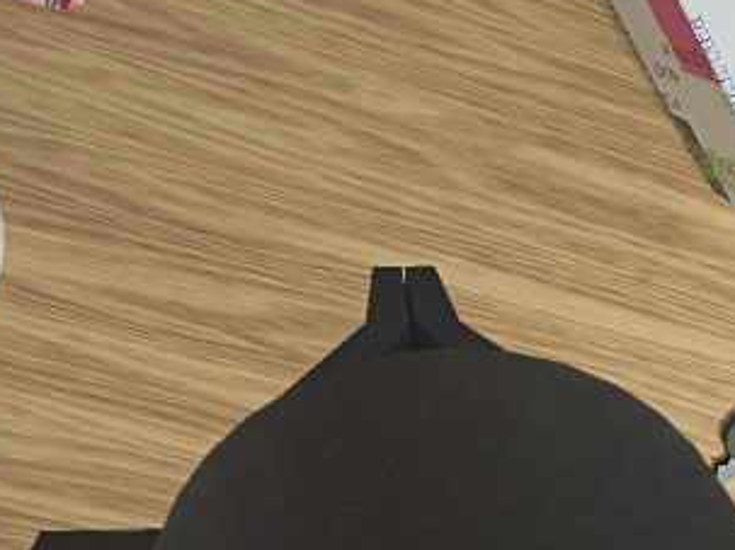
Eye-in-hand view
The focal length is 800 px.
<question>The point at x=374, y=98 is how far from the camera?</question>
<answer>23.1 centimetres</answer>
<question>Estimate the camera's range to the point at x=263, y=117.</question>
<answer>23.0 centimetres</answer>
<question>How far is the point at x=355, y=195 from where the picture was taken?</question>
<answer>24.3 centimetres</answer>
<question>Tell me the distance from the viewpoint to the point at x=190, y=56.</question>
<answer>22.1 centimetres</answer>
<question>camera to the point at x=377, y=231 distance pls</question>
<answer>24.8 centimetres</answer>
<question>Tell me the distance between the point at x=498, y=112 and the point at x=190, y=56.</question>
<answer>9.2 centimetres</answer>
